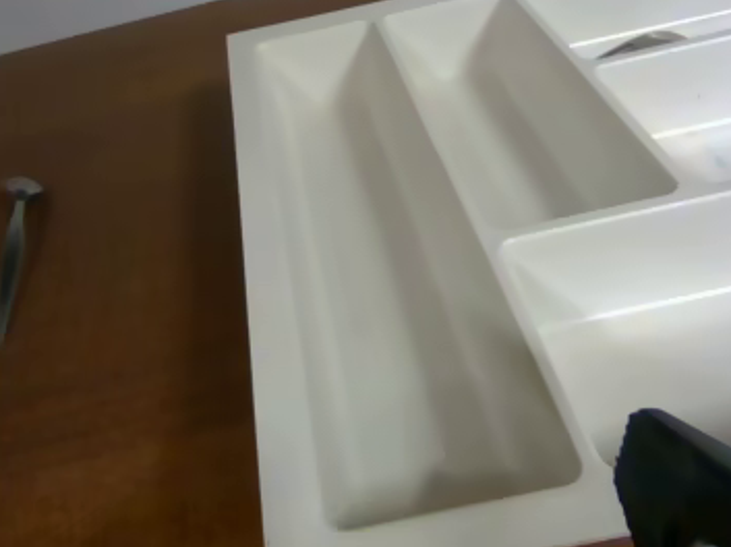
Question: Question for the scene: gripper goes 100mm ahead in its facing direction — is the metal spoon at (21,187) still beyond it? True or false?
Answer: true

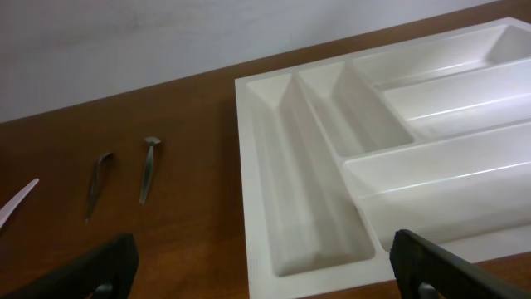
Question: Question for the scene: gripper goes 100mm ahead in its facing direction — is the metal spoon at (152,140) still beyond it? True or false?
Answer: true

